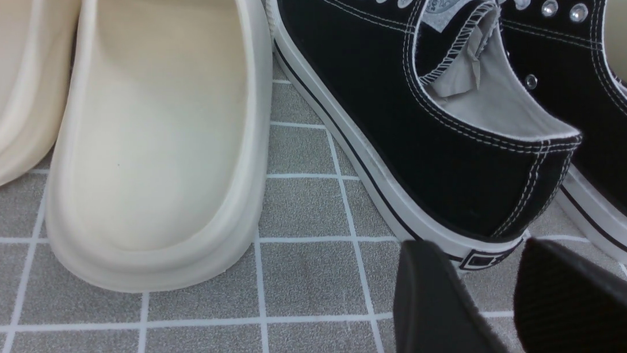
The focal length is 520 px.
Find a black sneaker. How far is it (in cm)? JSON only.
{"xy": [459, 150], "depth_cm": 23.6}
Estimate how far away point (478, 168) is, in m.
0.23
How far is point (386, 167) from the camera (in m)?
0.28
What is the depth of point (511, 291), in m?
0.28
